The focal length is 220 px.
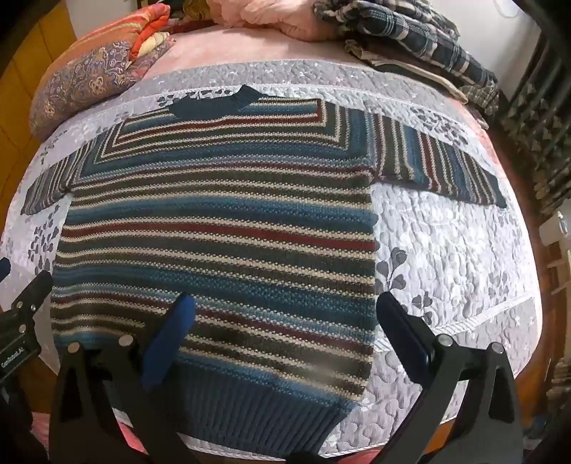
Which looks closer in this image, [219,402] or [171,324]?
[171,324]

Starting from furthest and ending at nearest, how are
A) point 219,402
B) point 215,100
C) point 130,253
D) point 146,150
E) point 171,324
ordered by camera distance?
point 215,100
point 146,150
point 130,253
point 219,402
point 171,324

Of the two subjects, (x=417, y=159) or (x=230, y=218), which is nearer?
(x=230, y=218)

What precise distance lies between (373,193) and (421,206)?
0.273 feet

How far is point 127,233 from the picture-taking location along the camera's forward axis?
248 millimetres

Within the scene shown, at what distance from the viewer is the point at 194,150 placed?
12.18 inches

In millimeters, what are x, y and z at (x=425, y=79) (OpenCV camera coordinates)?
(451, -503, 465)

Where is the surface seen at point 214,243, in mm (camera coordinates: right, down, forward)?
(-84, 11, 248)

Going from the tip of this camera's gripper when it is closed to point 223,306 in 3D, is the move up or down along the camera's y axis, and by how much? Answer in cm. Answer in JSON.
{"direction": "down", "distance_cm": 4.0}

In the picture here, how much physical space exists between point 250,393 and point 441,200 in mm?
388

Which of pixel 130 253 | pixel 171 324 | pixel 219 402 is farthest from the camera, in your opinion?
pixel 130 253

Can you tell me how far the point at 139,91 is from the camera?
41.2 centimetres

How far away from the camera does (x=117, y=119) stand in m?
0.369

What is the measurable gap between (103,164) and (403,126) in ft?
1.912

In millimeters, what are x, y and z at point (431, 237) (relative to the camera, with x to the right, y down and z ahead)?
(209, 4, 267)

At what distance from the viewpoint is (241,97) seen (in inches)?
13.89

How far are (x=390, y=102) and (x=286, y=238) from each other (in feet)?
1.353

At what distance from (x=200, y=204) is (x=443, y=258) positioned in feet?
1.136

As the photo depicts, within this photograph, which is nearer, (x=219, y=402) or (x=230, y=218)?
(x=219, y=402)

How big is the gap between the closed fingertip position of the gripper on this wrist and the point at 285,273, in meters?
0.109

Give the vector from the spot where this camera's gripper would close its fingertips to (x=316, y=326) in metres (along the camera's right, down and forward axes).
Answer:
(0.031, 0.061, 0.088)

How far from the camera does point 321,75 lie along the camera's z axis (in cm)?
41.4

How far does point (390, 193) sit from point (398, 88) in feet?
1.259

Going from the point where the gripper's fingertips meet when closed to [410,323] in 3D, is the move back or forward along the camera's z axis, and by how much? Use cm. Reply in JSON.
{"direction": "back", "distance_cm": 5.0}

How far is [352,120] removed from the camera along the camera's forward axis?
33.4cm

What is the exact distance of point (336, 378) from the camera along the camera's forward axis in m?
0.195

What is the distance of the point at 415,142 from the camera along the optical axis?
0.330 metres
